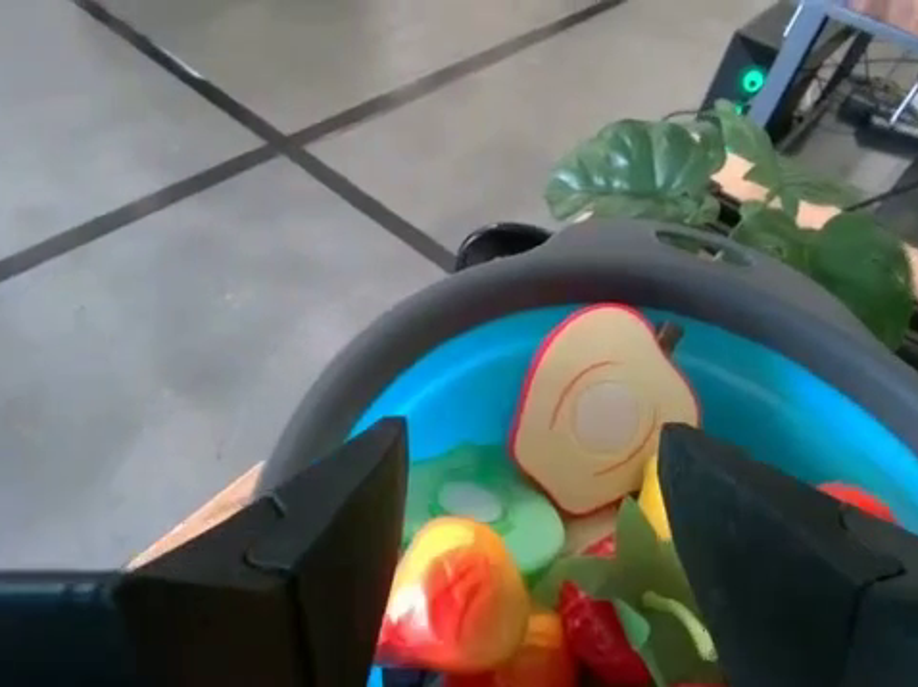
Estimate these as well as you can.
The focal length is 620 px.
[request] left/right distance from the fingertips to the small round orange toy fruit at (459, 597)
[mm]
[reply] 14 mm left
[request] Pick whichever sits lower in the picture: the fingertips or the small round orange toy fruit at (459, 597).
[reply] the small round orange toy fruit at (459, 597)
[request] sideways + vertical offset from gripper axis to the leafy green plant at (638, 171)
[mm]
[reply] 60 mm right, then 36 mm up
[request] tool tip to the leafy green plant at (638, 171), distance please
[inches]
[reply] 7.9 in
